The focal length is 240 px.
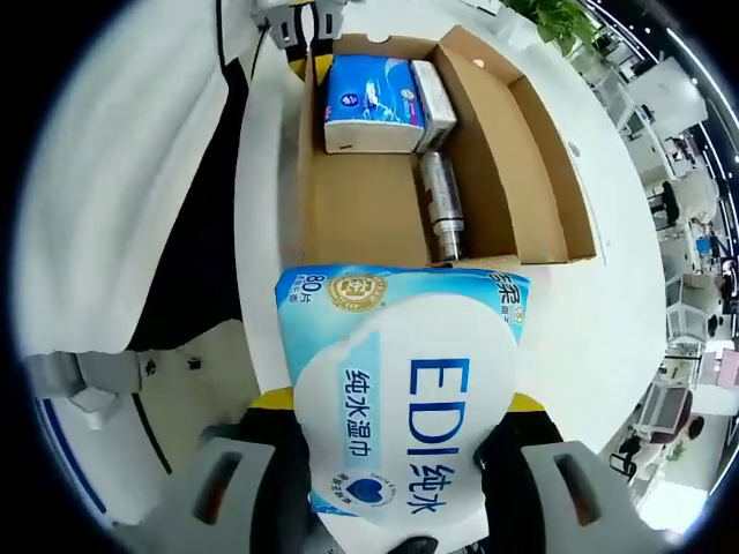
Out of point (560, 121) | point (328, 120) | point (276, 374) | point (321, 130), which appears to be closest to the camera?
point (328, 120)

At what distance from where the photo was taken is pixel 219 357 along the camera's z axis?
0.814m

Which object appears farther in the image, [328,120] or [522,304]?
[328,120]

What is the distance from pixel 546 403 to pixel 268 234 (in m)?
0.420

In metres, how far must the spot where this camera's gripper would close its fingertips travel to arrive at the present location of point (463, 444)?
0.063

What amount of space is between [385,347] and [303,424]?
0.040m

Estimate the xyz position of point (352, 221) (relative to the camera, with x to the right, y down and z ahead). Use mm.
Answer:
(-37, -61, 234)

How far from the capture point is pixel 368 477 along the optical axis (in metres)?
0.065

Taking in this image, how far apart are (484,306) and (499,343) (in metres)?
0.012

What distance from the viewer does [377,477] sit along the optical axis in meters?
0.064

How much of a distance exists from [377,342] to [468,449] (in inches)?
2.00

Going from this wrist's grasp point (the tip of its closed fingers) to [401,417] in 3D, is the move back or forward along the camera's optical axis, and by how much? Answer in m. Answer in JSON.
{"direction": "back", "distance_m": 0.063}

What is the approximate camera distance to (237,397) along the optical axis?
31.97 inches

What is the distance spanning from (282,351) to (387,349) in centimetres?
18.3

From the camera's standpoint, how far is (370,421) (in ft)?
0.213

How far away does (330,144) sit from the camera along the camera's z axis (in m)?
0.218

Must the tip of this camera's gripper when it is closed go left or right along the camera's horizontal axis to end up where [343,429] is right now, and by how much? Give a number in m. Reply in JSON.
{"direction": "left", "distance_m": 0.026}

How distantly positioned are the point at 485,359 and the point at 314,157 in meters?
0.255

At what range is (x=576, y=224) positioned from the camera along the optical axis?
0.234m

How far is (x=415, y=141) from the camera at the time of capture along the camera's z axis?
228mm

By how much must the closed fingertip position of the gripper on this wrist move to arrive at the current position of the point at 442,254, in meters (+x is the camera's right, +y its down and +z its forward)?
(0.041, -0.083, 0.108)

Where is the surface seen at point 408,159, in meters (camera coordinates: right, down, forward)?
(0.021, -0.141, 0.255)

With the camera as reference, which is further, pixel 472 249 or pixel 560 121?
pixel 560 121

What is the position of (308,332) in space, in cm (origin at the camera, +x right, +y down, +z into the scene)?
(-2.5, 1.6, 7.1)

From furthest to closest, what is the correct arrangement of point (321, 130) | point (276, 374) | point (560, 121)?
point (560, 121) > point (321, 130) > point (276, 374)

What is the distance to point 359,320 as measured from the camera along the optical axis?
0.069 metres

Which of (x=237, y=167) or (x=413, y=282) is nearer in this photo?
(x=413, y=282)
